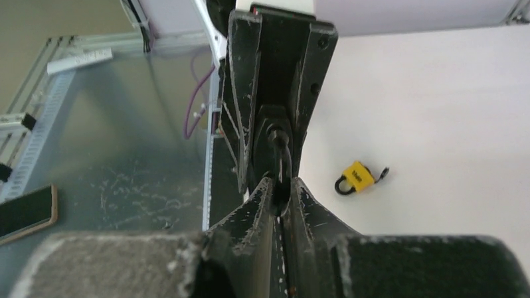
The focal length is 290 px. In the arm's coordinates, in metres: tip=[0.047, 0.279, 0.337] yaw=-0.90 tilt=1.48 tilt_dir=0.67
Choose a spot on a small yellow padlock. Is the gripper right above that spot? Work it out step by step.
Small yellow padlock: pixel (357, 176)
Where the gripper would land: (292, 284)
Offset right in the picture ≈ 0.115 m
Offset up in the picture ≈ 0.166 m
Picture right, in the arm's axes = (cos(yaw), sin(yaw)) = (cos(-0.90), sin(-0.90)) = (0.622, -0.783)
Picture up, in the arm's axes = (-sin(yaw), cos(yaw)) = (0.783, 0.622)
Move = offset right × picture right + offset up × picture up = 0.115 × (0.622, -0.783) + 0.166 × (0.783, 0.622) = (0.202, 0.013) m
New position = tip + move = (0.047, 0.279) + (0.202, 0.013) = (0.249, 0.292) m
Length of the move = √(0.202² + 0.013²) = 0.202 m
Lined up (within 0.02 m)? 0.202 ≥ 0.02, so no
